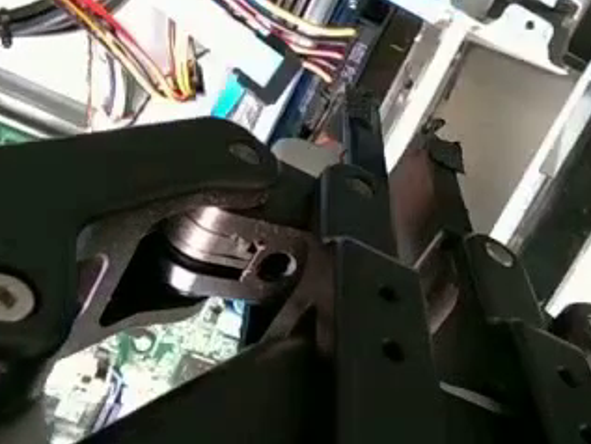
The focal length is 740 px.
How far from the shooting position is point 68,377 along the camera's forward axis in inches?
15.60

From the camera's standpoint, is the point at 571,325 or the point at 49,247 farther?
the point at 571,325

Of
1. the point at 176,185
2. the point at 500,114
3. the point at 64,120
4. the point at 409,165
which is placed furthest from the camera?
the point at 64,120

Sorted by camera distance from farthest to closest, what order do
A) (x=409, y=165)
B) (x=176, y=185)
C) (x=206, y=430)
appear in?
(x=409, y=165) > (x=176, y=185) > (x=206, y=430)

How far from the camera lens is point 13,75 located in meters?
0.353

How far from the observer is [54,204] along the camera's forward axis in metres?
0.084

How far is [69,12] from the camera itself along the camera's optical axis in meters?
0.274

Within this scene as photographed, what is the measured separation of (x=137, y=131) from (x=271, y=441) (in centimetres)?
5.0

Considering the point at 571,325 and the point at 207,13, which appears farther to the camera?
the point at 207,13

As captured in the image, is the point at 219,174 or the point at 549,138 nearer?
the point at 219,174

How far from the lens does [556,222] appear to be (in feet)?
0.732

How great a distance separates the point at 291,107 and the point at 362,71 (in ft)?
0.080

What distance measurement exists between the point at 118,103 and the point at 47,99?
0.130 feet

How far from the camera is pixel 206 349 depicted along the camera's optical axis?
1.312 ft

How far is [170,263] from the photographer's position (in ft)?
0.356

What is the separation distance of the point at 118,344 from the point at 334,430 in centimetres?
34.0

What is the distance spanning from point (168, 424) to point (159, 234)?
4.1cm

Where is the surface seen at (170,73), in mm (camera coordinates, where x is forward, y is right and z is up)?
(307, -51, 61)

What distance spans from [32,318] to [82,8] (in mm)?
228

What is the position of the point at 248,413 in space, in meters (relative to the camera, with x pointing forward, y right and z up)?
(0.076, -0.005, -0.019)

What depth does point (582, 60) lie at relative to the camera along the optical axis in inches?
8.26

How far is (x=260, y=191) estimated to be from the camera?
107mm

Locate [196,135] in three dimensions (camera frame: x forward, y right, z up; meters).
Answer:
(0.110, -0.014, 0.013)
